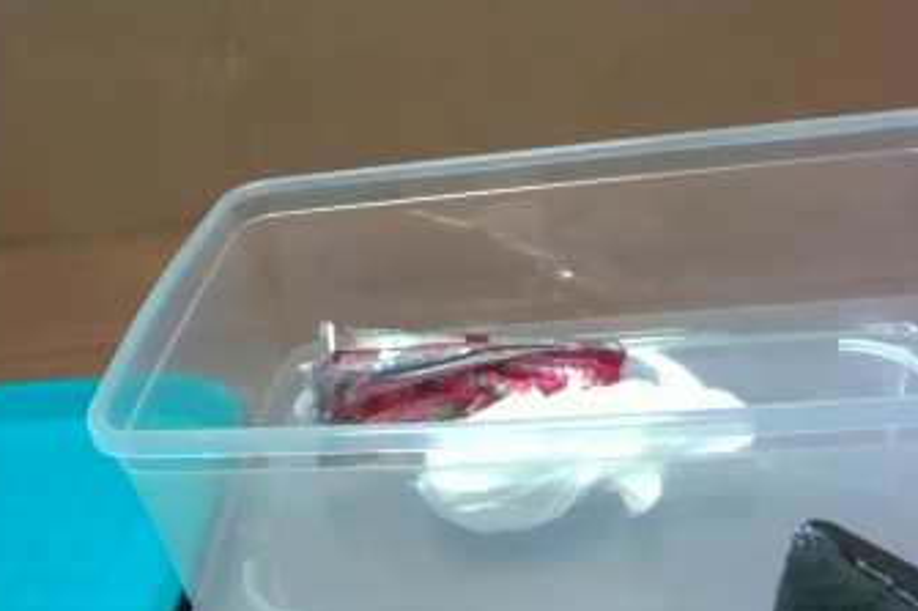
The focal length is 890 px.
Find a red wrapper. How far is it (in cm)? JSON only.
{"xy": [390, 376], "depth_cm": 34.7}
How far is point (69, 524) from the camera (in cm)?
38.4
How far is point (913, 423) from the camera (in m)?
0.214
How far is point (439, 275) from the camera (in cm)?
42.5
